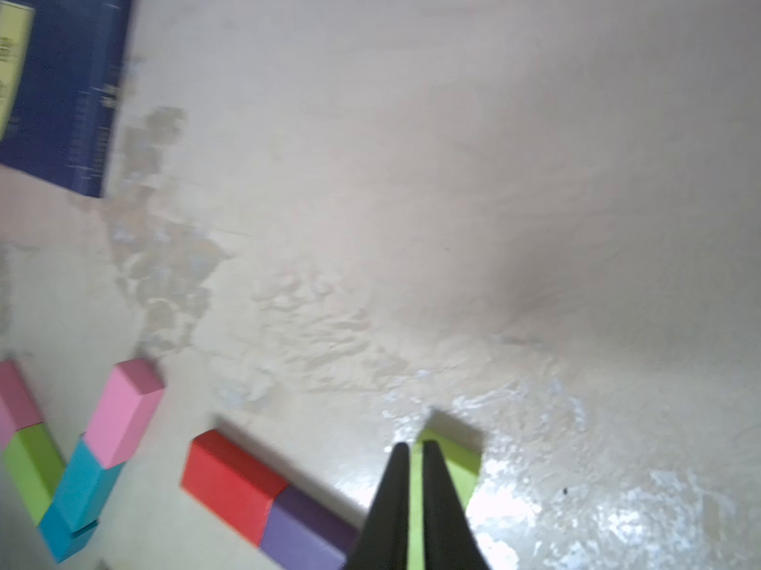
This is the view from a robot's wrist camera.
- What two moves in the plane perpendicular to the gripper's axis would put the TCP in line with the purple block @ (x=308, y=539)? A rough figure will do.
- Left: 5 cm and down: 9 cm
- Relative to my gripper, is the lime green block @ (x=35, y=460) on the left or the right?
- Left
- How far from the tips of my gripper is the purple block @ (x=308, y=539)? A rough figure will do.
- 11 cm
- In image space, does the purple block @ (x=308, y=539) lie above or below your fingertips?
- Below
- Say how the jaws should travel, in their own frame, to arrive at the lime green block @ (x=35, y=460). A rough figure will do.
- Left: 28 cm, down: 13 cm and forward: 9 cm
